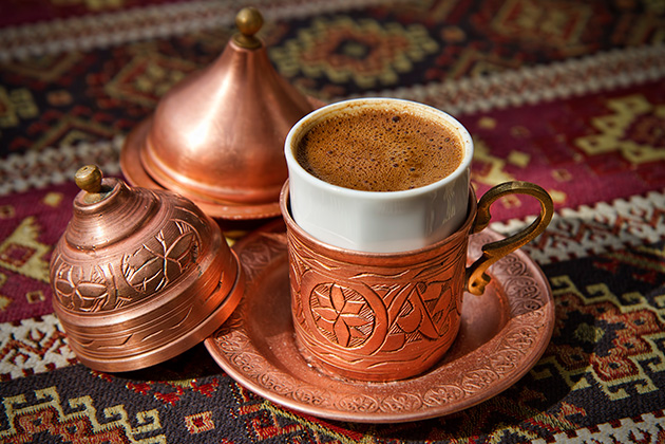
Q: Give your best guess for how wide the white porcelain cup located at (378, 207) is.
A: 5.6 centimeters
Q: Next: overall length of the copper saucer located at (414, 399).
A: 12.1 centimeters
